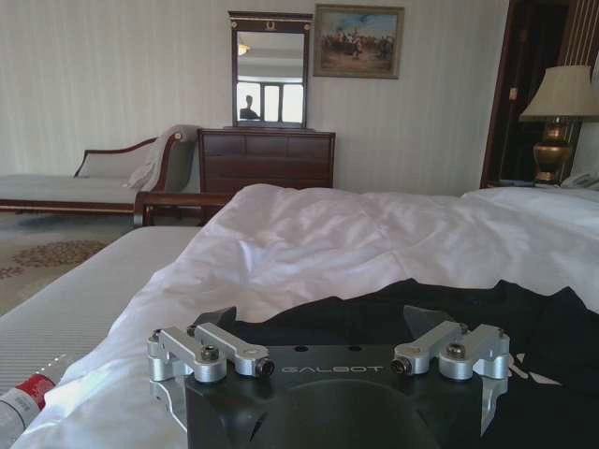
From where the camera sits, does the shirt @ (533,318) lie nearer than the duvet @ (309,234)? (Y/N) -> Y.
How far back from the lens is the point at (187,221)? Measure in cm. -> Looks like 332.4 centimetres.
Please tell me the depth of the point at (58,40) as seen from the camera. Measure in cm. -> Roughly 328.3 centimetres.
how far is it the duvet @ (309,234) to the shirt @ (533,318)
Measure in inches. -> roughly 21.5 inches
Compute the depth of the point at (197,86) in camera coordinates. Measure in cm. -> Maybe 343.4 centimetres.
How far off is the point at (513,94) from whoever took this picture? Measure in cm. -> About 340.4 centimetres.
